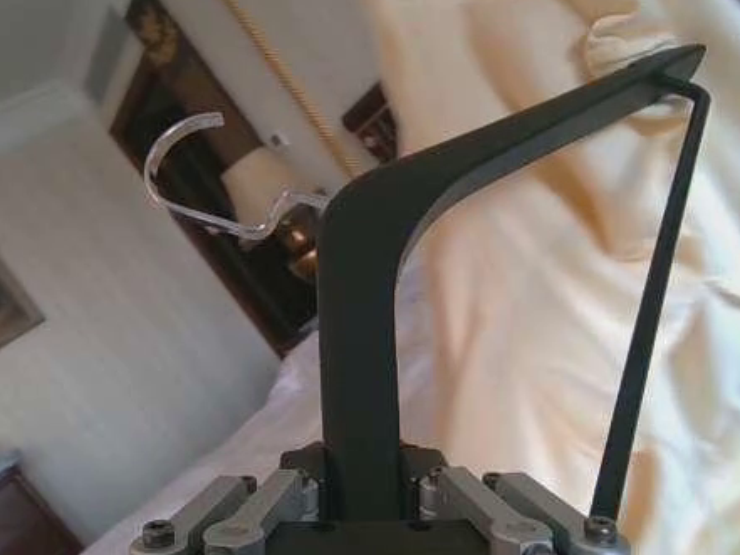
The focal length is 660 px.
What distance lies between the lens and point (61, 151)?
12.283 feet

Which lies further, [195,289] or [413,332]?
[195,289]

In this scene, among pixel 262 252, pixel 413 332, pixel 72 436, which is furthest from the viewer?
pixel 262 252

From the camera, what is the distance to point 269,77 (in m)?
2.799

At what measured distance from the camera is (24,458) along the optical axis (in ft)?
10.377

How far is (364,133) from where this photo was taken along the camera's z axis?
2529mm

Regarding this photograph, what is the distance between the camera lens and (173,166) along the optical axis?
396.4 cm

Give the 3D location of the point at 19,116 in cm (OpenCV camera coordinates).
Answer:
(-199.4, -91.7, 365.9)

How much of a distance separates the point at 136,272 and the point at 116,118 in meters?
0.894

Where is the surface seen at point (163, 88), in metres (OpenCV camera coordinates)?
(-1.091, -0.999, 3.469)

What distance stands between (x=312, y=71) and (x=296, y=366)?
1293 mm

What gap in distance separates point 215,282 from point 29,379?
1214 millimetres

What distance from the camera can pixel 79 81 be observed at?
3.783 m

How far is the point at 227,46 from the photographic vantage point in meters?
2.860

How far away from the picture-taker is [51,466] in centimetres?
322.0

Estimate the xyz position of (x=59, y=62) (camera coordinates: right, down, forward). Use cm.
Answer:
(-175.4, -121.4, 366.7)

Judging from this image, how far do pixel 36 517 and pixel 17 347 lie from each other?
3.216ft

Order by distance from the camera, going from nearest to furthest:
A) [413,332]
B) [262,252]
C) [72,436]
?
[413,332], [72,436], [262,252]

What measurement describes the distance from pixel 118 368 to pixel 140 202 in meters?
1.029

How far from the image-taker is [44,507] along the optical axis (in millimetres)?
2744

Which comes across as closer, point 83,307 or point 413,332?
point 413,332

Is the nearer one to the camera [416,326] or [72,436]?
[416,326]

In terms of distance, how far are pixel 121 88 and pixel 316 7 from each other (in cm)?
160.2
